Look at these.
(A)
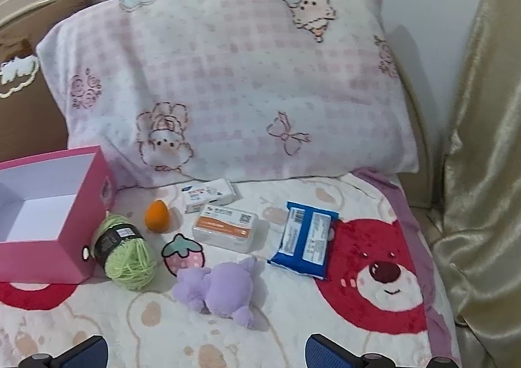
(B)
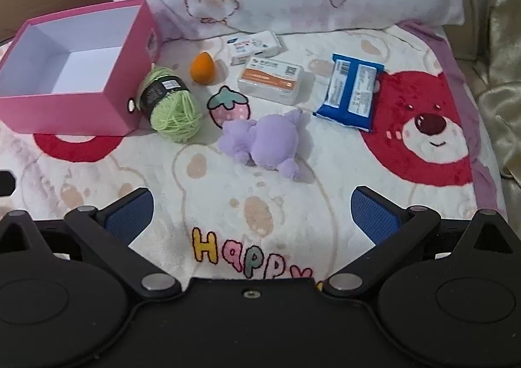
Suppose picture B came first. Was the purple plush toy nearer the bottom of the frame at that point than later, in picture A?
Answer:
no
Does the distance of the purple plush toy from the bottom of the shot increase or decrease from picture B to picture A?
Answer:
decrease
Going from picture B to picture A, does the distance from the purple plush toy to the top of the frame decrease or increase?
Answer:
increase
